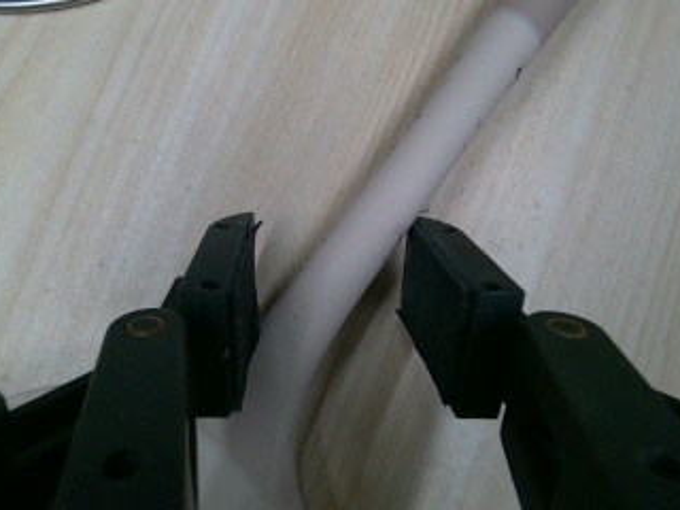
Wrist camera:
<question>Find the depth of the spot near (404, 181). Give it in m.</question>
<answer>0.098 m.</answer>
<question>Depth estimate for point (109, 364), please. Give it in m.</question>
<answer>0.059 m.</answer>
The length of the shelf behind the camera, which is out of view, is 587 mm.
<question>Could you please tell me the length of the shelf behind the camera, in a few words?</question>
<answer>587 mm</answer>
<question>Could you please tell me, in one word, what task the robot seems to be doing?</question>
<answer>Grasping</answer>
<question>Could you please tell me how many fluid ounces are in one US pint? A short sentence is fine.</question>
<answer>There are 16 US fluid ounces in one US pint.</answer>
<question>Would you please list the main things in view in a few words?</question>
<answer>Black gripper, pale handle-like object, wood-grain surface, shiny metallic edge</answer>
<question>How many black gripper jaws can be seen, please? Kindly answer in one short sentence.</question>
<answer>There are two black gripper jaws.</answer>
<question>Depth of point (470, 192) from the viewer, in m?</question>
<answer>0.119 m.</answer>
